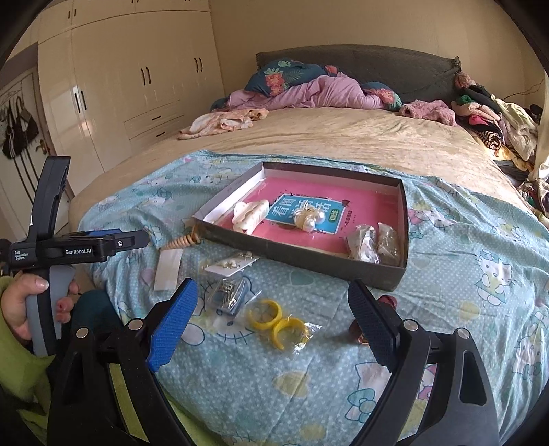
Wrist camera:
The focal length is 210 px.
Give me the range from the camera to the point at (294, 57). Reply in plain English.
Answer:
Looking through the camera, the point at (294, 57) is about 169.6 cm away.
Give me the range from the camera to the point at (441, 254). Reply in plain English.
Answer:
Looking through the camera, the point at (441, 254) is about 22.9 cm away.
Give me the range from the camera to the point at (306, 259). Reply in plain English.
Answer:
Looking through the camera, the point at (306, 259) is about 24.3 cm away.
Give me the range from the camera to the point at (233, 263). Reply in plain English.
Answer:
Looking through the camera, the point at (233, 263) is about 24.2 cm away.
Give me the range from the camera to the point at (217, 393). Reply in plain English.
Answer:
Looking through the camera, the point at (217, 393) is about 15.6 cm away.
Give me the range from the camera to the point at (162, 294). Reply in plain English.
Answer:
Looking through the camera, the point at (162, 294) is about 25.3 cm away.
